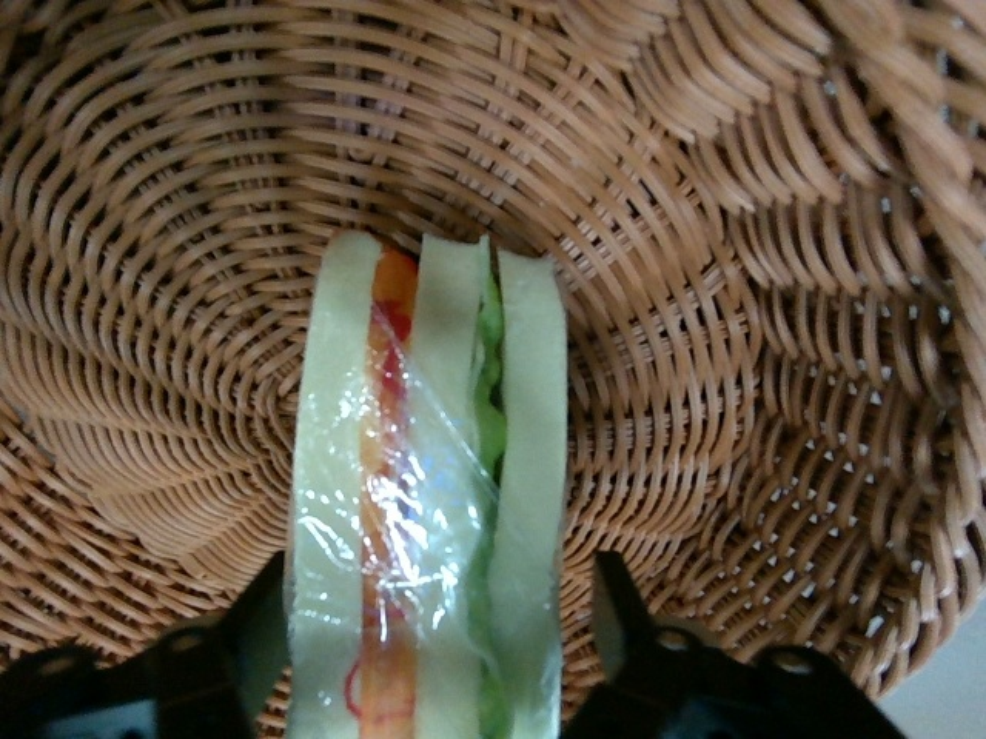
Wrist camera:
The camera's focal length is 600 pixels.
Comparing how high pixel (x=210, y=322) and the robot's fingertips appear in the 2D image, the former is higher.
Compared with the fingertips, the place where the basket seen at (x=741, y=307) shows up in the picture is higher.
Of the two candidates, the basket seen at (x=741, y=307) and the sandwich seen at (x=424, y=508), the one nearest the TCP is the sandwich.
